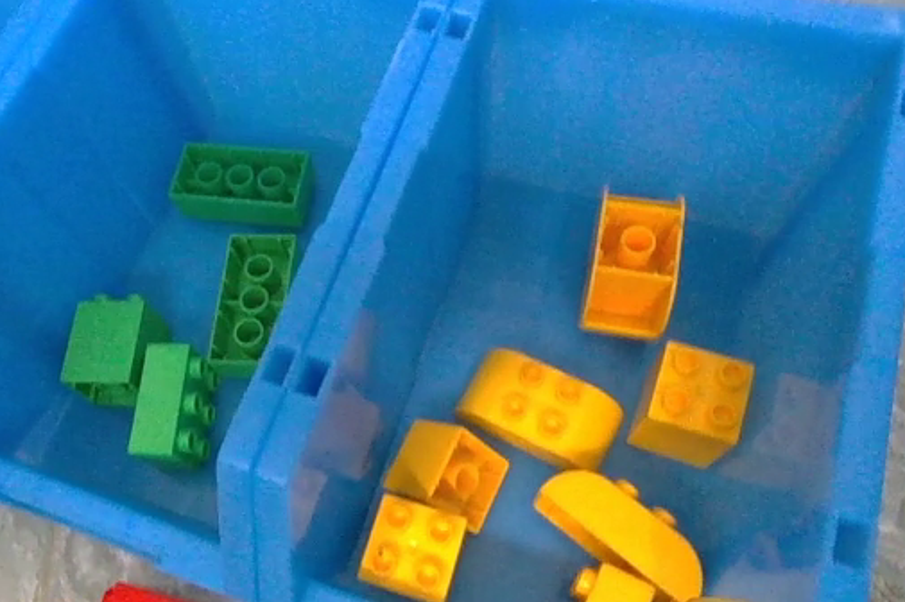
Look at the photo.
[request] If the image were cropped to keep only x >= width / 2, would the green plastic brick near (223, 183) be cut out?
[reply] Yes.
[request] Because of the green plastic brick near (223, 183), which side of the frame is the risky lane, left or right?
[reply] Left.
